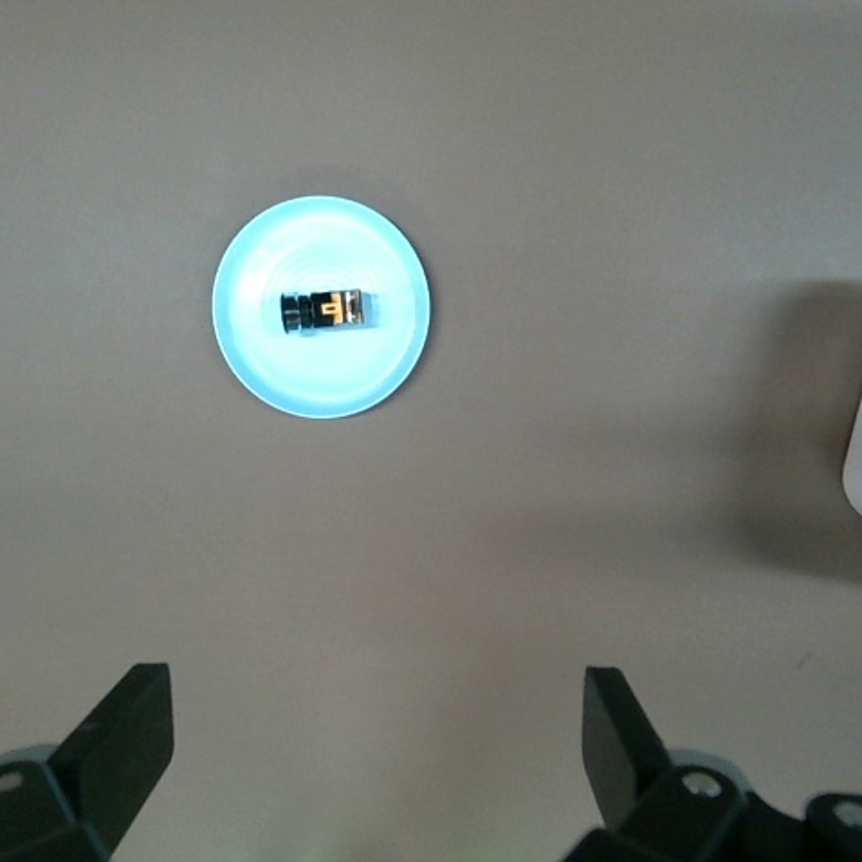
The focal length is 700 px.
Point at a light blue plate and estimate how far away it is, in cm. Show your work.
Pixel: (321, 242)
Endpoints: (321, 197), (321, 417)
Apparent span = 417 - 197 = 220 px
Physical span: about 18.4 cm
Depth = focal length * physical span / apparent span = 700 * 18.4 / 220 = 58.5 cm
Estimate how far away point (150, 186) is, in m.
0.597
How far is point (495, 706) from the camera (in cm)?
65.3
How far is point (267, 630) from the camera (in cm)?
65.1
